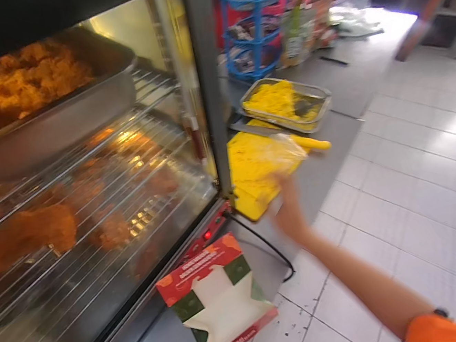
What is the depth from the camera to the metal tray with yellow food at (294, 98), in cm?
84.0
